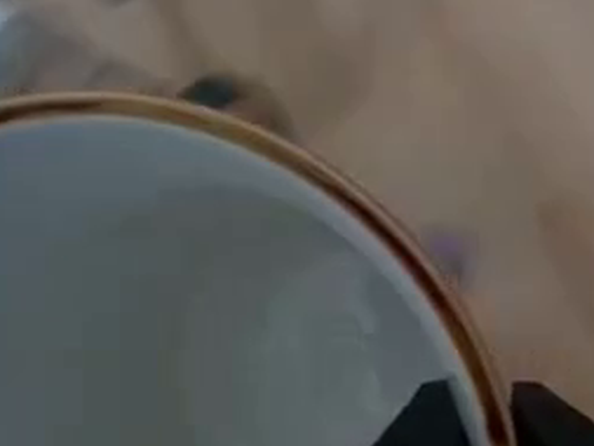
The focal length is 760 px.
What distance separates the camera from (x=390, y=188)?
40.5 cm

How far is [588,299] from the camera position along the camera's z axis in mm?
340

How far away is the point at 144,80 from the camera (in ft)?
1.668

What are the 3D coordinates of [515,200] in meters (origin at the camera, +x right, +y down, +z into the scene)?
(0.109, -0.011, 0.370)

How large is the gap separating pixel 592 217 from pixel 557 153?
0.123 feet

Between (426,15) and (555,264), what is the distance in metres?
0.158

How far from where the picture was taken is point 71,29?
55.2cm

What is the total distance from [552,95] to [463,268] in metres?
0.099

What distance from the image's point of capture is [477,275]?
37.0 centimetres

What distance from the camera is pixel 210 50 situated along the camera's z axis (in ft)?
1.605

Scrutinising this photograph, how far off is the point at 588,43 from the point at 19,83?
10.44 inches

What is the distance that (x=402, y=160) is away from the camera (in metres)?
0.406

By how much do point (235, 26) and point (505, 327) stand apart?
0.250 meters

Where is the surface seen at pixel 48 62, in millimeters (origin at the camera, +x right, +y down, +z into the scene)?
(-110, -72, 375)

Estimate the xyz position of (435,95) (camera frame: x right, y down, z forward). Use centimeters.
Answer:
(7.4, -6.8, 40.6)

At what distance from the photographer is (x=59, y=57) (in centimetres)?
38.5

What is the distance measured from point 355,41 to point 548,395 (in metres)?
0.368

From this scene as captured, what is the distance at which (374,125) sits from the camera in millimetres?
419
